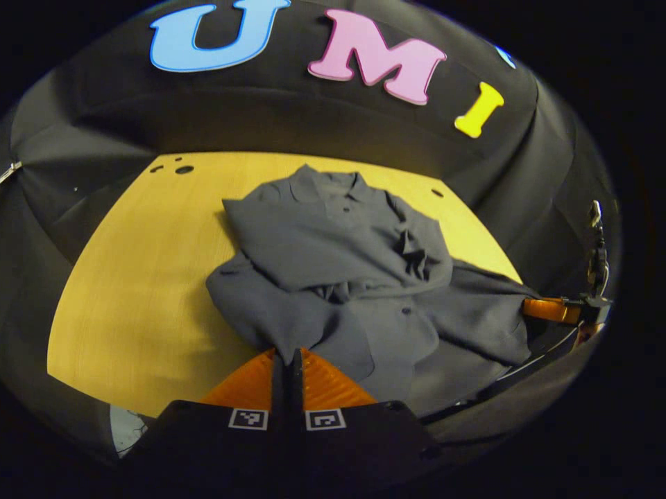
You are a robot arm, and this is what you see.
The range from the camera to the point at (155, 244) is 29 centimeters.
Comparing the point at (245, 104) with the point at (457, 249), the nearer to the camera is the point at (245, 104).
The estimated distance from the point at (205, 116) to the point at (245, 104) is 12 centimeters.
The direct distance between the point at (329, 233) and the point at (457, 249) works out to 41 centimeters.
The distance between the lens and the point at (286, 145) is 60 centimeters.
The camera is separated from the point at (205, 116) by 42 centimeters.
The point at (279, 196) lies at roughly 44 centimeters from the camera.
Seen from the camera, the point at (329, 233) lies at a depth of 33 centimeters.
